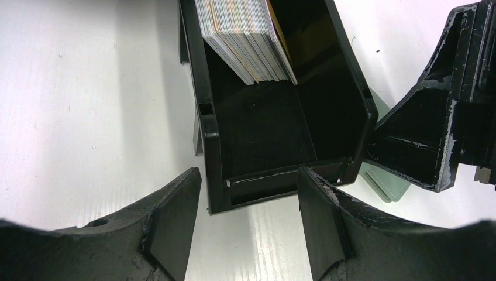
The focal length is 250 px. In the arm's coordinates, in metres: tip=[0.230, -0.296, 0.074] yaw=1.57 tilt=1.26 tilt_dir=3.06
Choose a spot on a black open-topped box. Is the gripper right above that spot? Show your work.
Black open-topped box: at (278, 127)
Spot straight below the gripper: (243, 178)
Offset right in the image ≈ 0.046 m
Offset up in the image ≈ 0.063 m
Image right, in the arm's axes = (cos(yaw), sin(yaw)) = (cos(1.57), sin(1.57)) = (0.001, 1.000)
Image up, in the arm's axes = (-sin(yaw), cos(yaw)) = (-1.000, 0.001)
Move = offset right · image right + offset up · image up = 0.046 · (0.001, 1.000) + 0.063 · (-1.000, 0.001) = (-0.063, 0.046) m
New position = tip + move = (0.230, -0.296) + (-0.063, 0.046) = (0.167, -0.250) m
Distance to move = √((-0.063)² + 0.046²) = 0.078 m
Lined up (within 0.02 m)? 0.078 ≥ 0.02, so no
